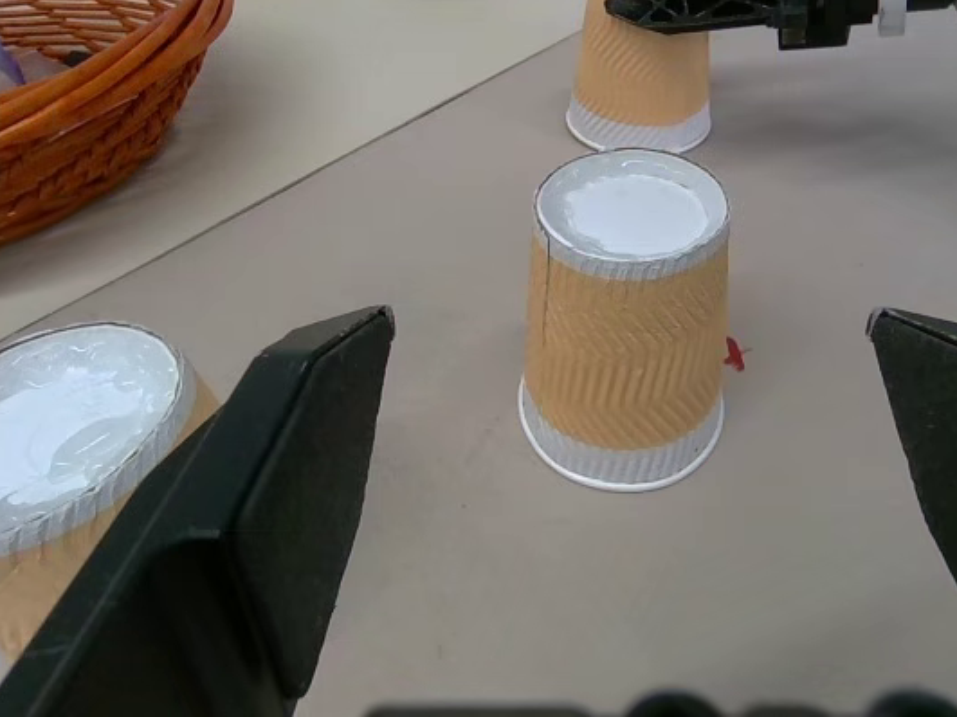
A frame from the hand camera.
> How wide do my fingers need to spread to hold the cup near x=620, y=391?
56 mm.
